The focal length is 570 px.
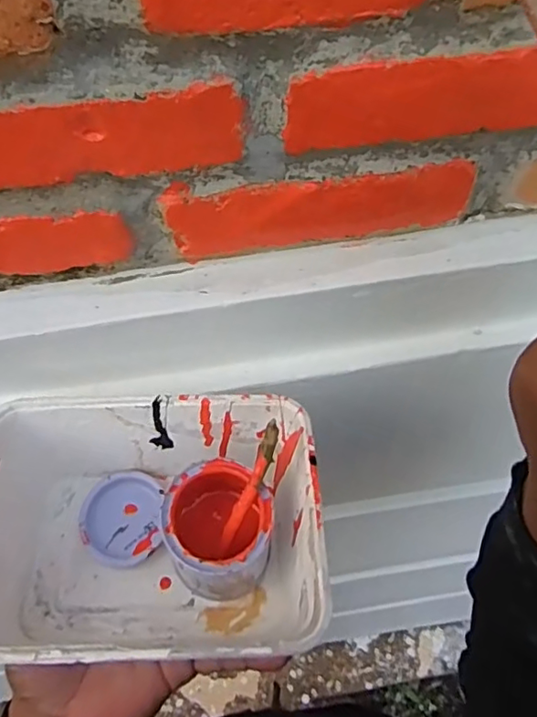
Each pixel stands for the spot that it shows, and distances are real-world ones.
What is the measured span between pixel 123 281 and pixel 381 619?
1307 mm

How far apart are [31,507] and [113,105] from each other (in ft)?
0.75

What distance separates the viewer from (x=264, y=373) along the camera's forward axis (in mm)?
361

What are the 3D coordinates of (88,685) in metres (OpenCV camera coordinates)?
(-0.100, 0.176, 0.329)

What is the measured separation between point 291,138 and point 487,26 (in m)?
0.09

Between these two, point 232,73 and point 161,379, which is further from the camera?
point 161,379

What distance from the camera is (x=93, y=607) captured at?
32.7cm

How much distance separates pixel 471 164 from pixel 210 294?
0.499 ft

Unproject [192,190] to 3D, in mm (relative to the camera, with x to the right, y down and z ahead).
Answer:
(-38, -84, 269)

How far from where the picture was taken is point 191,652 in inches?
9.92

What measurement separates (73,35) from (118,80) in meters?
0.02

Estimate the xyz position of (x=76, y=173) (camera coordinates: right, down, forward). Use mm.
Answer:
(-91, -87, 251)

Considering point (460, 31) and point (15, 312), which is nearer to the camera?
point (460, 31)

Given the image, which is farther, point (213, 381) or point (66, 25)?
point (213, 381)

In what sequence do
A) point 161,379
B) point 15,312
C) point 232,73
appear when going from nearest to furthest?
point 232,73 → point 15,312 → point 161,379

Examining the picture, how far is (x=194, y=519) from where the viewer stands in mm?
339

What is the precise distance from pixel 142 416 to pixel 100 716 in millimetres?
160

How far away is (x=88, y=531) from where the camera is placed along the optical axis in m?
0.34

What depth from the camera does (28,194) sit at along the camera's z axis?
0.840ft

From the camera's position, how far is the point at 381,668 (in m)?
1.40

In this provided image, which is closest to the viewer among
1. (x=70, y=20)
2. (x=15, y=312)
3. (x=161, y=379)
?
(x=70, y=20)

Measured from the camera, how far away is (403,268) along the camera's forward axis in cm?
32.0

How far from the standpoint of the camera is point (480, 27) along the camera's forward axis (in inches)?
8.91
